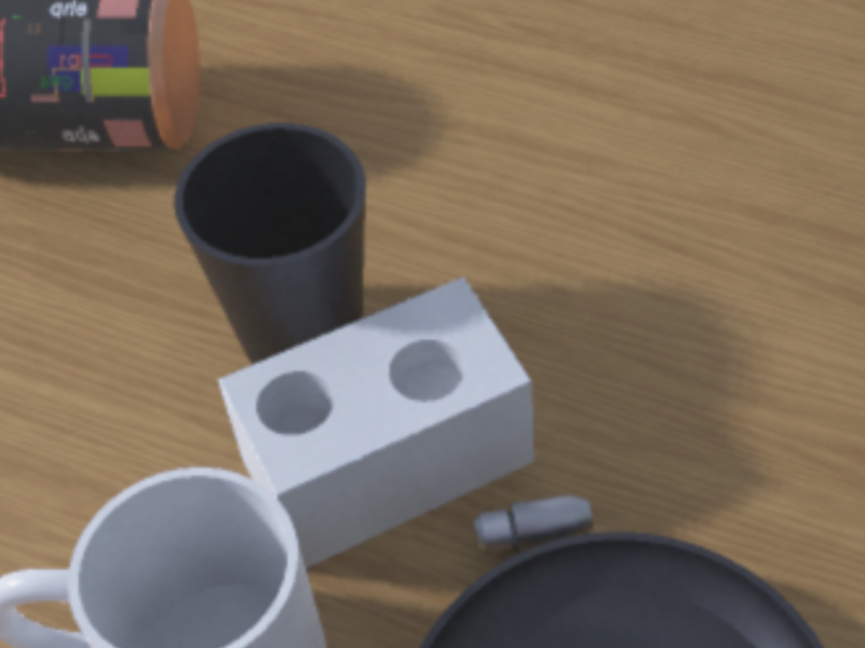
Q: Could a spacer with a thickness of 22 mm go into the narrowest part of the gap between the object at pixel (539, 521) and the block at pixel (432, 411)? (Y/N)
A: N
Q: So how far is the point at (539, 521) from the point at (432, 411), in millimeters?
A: 57
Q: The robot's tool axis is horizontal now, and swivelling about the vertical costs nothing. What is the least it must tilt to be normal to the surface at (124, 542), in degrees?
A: 0
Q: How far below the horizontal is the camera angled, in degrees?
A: 53
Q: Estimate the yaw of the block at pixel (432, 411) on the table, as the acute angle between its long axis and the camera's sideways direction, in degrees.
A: 26
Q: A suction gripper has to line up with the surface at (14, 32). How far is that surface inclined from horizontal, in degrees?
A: 26
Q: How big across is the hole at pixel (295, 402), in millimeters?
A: 27
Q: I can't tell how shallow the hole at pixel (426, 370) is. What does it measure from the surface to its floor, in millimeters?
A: 14
